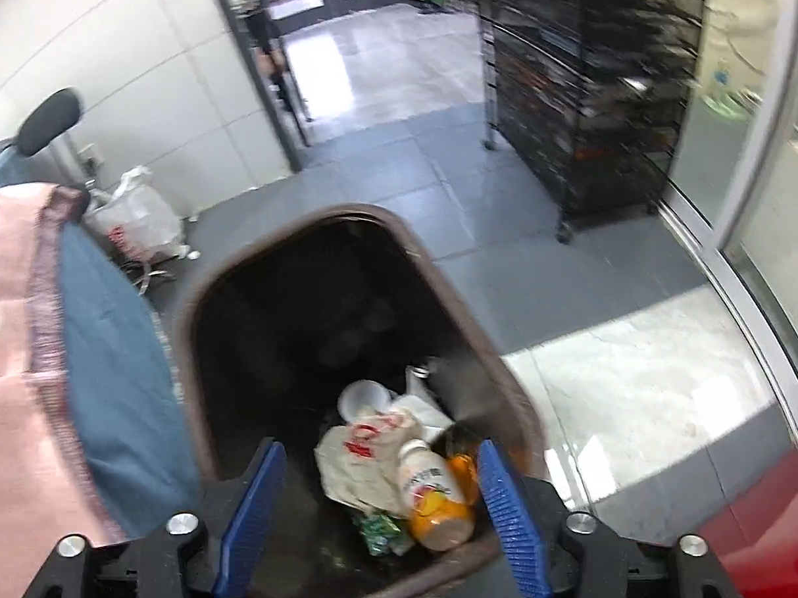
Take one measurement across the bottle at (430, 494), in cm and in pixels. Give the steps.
Real span ≈ 5.8 cm
Opposite edges: (405, 507), (457, 481)
Apparent span = √((457 − 405)² + (507 − 481)²) = 58 px
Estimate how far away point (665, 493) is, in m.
0.594
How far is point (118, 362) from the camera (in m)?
0.337
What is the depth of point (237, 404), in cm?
34.2
